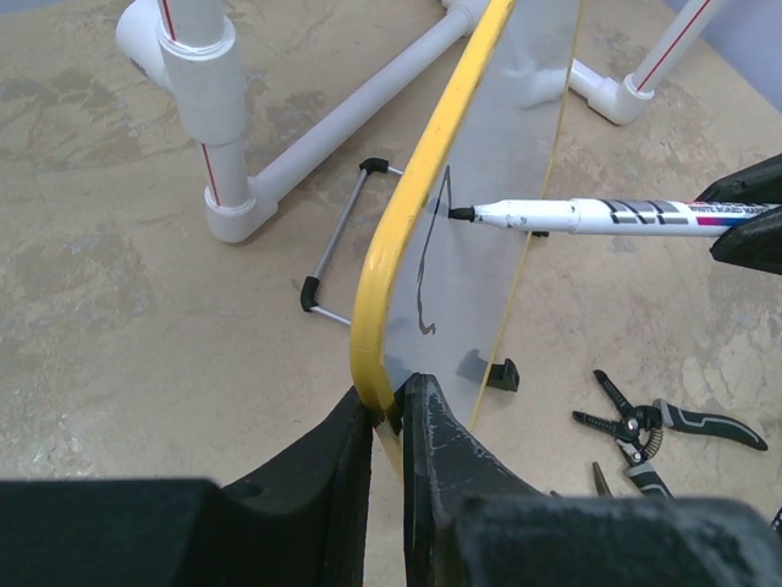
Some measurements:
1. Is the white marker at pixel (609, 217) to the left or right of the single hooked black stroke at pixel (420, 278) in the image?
right
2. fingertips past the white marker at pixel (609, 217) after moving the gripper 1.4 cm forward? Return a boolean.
false
